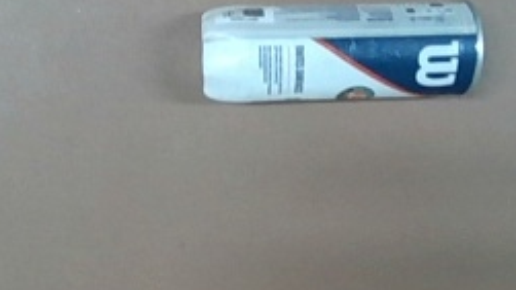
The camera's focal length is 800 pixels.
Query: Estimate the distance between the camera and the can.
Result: About 59.7 centimetres
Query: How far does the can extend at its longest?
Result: About 21.2 centimetres
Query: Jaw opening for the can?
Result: About 7.2 centimetres
